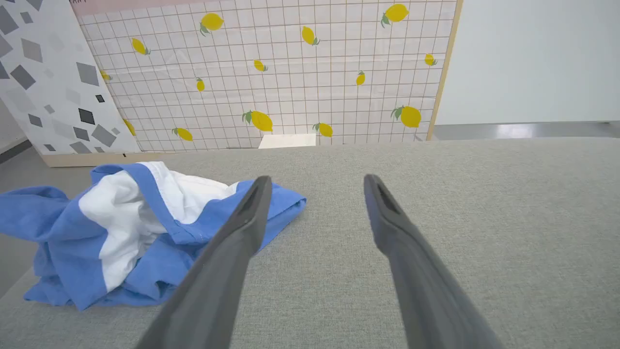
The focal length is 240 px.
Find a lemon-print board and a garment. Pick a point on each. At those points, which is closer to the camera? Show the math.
Lemon-print board: pixel (231, 71), depth ≈ 85.8 cm
Garment: pixel (123, 236), depth ≈ 20.2 cm
Comparison: 20.2 < 85.8
Answer: garment
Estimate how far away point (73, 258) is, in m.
0.191
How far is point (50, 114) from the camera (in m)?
0.963
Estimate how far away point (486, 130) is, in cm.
114.0
